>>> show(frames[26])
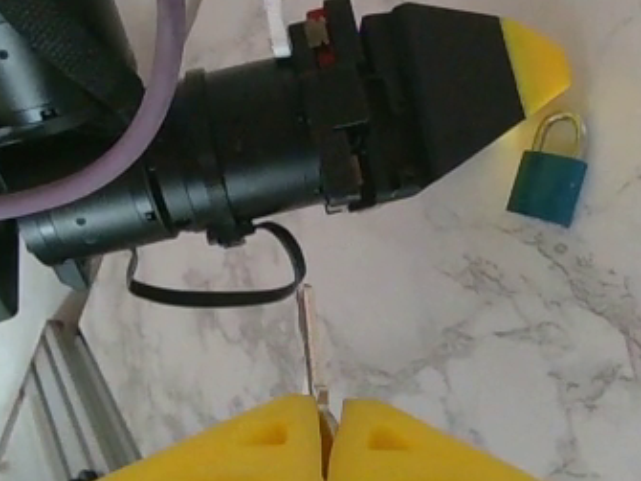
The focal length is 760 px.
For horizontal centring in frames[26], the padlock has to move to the left.
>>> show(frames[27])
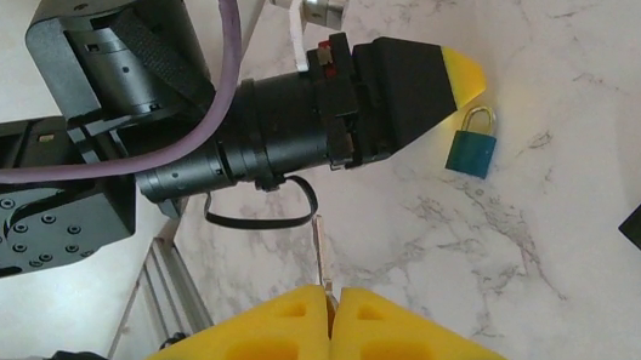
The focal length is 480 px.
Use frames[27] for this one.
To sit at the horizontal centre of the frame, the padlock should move left.
